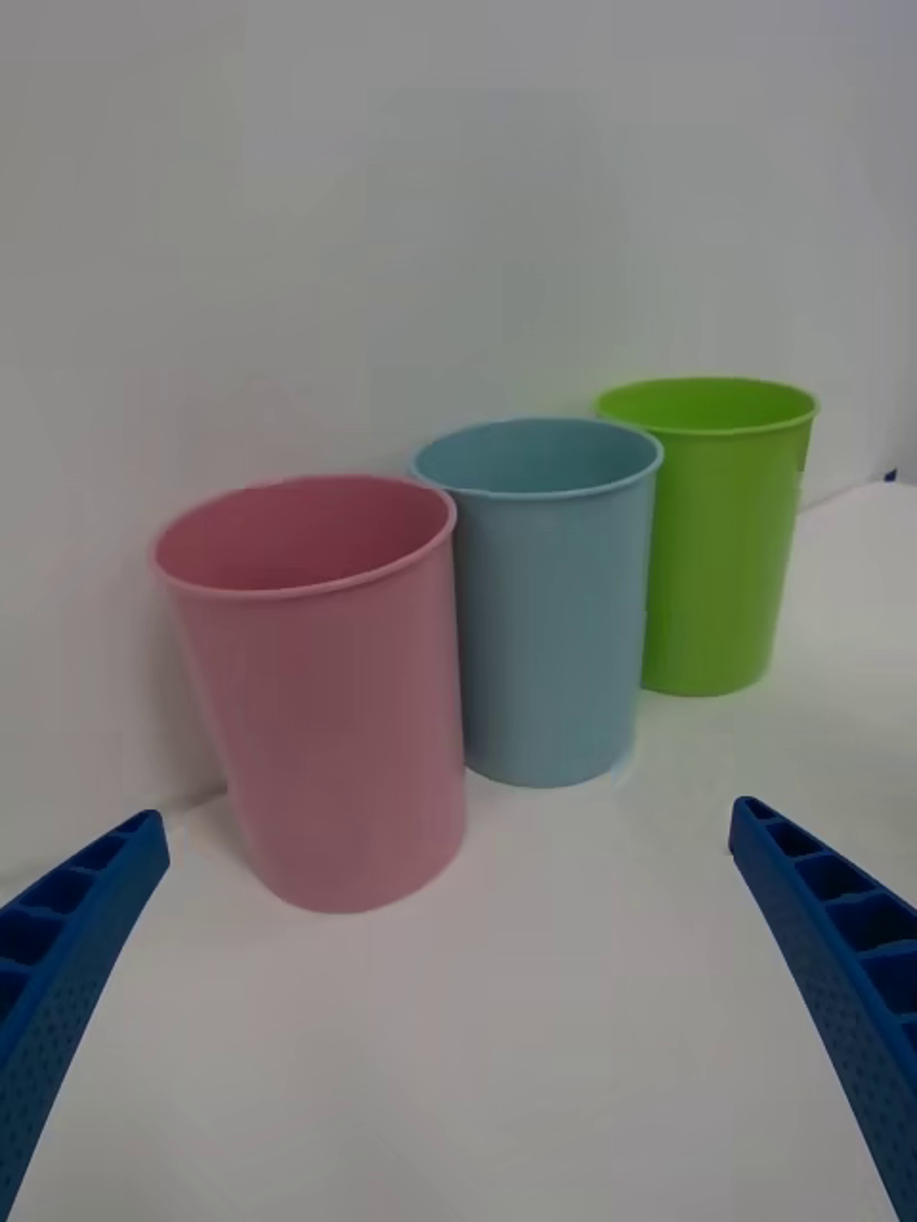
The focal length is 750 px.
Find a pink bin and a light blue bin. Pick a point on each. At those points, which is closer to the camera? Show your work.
Pink bin: pixel (323, 655), depth ≈ 36.6 cm
Light blue bin: pixel (553, 548), depth ≈ 44.2 cm
Comparison: 36.6 < 44.2
Closer to the camera: pink bin
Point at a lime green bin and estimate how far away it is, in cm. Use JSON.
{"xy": [726, 493], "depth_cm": 52.7}
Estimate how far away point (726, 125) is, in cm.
59.9
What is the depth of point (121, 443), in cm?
42.9
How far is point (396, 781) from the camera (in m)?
0.421
